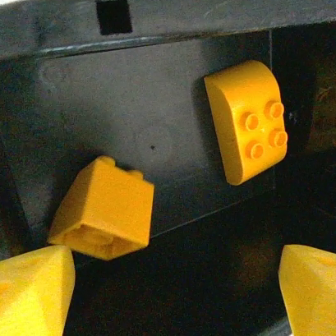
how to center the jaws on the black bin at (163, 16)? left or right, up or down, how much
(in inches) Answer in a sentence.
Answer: Move 0.1 in to the left and 2.6 in up to align with the black bin at (163, 16).
